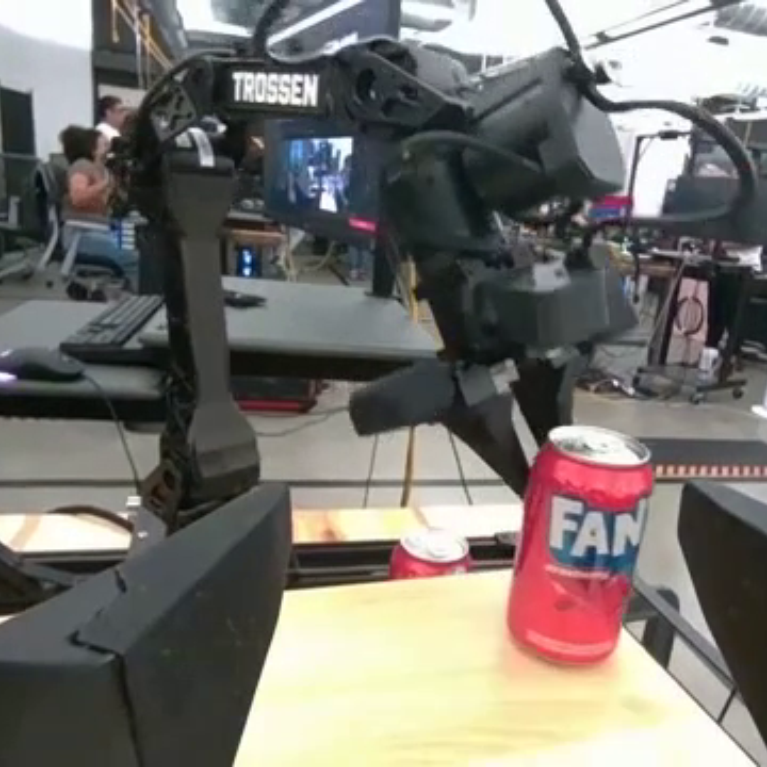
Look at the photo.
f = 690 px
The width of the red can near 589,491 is 2.5 inches.
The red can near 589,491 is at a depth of 14.3 inches.
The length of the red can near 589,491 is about 5.2 inches.
